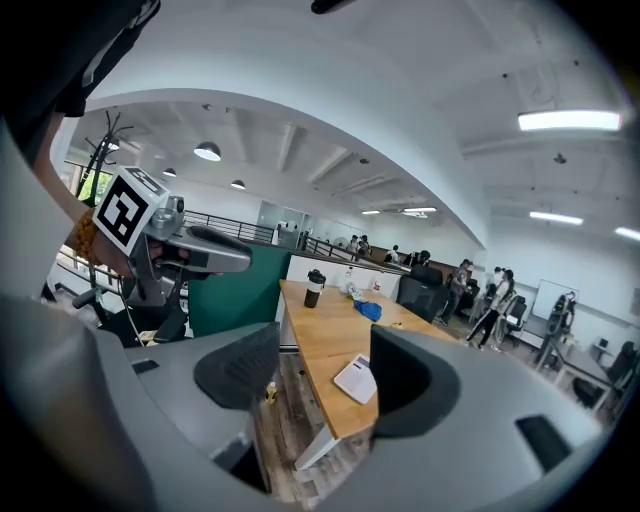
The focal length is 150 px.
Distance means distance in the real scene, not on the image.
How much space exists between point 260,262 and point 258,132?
4298 mm

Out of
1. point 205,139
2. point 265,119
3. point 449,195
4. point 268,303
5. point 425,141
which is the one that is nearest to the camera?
point 268,303

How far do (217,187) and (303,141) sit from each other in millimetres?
4295

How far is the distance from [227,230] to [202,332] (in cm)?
599.0

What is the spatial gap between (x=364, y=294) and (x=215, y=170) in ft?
23.177

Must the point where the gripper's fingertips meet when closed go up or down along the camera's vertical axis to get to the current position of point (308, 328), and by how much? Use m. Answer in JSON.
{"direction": "down", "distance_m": 0.290}

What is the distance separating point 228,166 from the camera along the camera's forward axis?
5.137 m

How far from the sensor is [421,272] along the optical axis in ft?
4.712

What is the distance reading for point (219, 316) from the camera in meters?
1.007

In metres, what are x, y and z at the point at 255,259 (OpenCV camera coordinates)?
(-0.497, 0.055, 1.064)

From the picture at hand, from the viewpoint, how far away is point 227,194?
219.63 inches

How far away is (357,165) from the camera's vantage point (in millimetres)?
4091

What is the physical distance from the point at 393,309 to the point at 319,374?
90.7 centimetres

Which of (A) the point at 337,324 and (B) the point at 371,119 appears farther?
(B) the point at 371,119

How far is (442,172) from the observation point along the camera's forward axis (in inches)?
68.24

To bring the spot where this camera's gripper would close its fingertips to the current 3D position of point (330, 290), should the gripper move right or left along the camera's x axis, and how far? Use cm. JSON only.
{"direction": "right", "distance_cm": 7.4}

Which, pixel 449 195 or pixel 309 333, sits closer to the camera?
pixel 309 333

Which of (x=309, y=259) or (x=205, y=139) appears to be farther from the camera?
(x=205, y=139)

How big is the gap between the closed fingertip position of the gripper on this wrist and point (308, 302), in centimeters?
74.5

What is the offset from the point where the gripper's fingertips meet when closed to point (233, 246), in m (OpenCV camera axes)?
(-0.131, -0.062, 0.107)

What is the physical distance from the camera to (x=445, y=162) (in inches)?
68.32

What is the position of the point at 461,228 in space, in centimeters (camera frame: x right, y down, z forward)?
(295.1, -50.2, 248.6)

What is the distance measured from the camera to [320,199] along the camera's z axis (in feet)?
22.536

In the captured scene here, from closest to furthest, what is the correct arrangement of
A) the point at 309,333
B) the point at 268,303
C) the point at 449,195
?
the point at 309,333
the point at 268,303
the point at 449,195

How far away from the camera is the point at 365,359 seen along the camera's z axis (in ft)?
1.470

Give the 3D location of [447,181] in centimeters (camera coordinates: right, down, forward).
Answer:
(194.4, -109.7, 180.0)

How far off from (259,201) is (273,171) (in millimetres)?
1456
